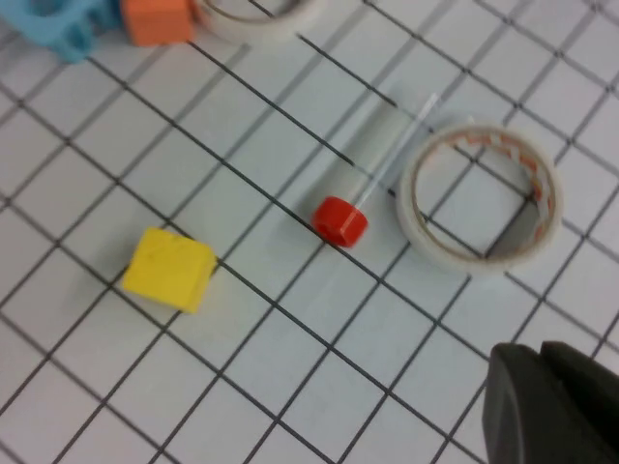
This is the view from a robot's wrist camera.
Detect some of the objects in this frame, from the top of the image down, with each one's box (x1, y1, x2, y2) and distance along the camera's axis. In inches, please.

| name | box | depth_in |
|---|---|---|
| white tape roll | [196, 0, 327, 45] | 14.6 |
| blue plastic toy | [0, 0, 120, 63] | 13.3 |
| white tube with red cap | [312, 95, 439, 247] | 12.8 |
| white tape roll | [397, 125, 563, 275] | 13.8 |
| yellow cube | [123, 227, 217, 313] | 12.1 |

